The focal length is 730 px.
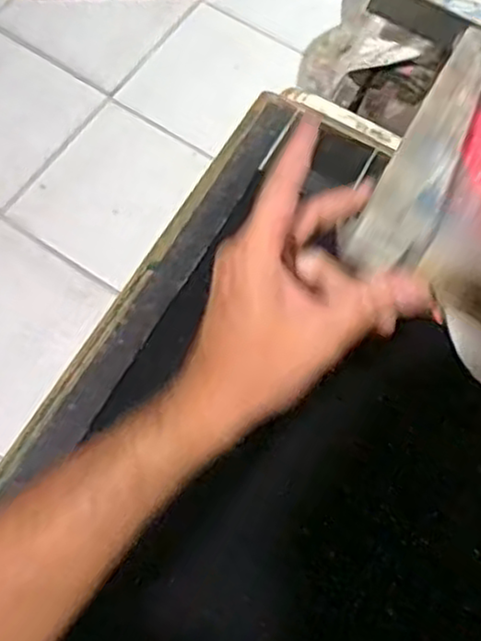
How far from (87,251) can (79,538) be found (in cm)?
137.6

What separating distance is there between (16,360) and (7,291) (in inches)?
6.12

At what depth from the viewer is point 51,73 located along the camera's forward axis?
179.0 cm

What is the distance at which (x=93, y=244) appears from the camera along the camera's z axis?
1.682 m

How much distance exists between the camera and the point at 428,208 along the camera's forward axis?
0.398m

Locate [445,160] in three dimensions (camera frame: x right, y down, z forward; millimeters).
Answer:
(126, -101, 451)

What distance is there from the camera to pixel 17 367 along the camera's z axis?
5.370 feet

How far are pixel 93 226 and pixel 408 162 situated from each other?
133.2 cm

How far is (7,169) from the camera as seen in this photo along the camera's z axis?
5.452ft

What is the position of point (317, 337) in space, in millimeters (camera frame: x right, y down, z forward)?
(38, 7, 376)

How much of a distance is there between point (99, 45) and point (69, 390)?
136.4cm

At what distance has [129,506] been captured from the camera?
14.68 inches

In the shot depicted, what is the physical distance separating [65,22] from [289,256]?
1669 mm

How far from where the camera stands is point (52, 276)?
166.7 cm

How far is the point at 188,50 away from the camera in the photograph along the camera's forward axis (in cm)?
181.1

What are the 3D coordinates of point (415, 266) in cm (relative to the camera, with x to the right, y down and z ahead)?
(8.8, -2.9, 37.7)

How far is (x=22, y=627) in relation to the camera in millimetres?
357
